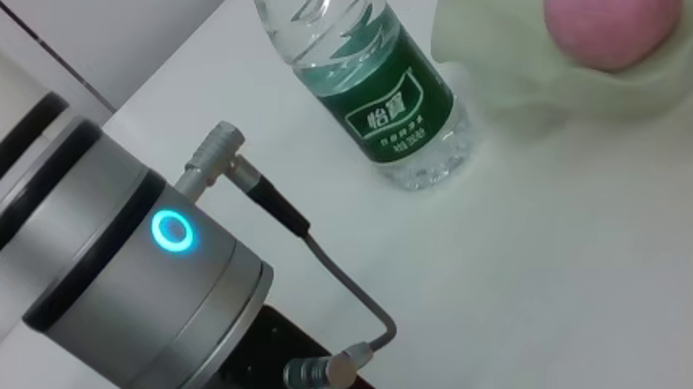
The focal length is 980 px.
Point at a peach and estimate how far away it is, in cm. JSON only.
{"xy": [612, 2], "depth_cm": 47.2}
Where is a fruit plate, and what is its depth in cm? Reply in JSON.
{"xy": [504, 57], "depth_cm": 52.4}
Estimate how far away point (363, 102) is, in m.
0.500
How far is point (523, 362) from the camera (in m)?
0.430
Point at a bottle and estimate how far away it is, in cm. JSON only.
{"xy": [350, 57], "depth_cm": 48.6}
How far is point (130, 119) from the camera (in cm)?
85.2
